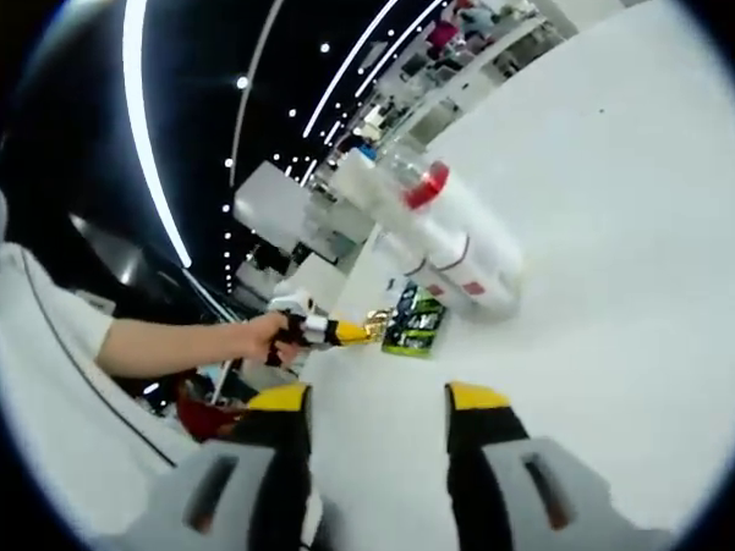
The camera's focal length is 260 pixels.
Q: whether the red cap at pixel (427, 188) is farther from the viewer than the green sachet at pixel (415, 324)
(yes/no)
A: no
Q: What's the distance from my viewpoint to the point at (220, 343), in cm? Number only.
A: 35.5
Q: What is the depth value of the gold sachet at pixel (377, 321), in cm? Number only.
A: 40.3
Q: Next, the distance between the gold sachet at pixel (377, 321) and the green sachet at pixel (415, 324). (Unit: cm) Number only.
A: 9.9
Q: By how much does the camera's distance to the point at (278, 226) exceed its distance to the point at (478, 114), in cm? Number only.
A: 363.5
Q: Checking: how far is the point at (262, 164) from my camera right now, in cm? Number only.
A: 428.9
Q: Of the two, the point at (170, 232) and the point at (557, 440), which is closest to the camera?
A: point at (557, 440)
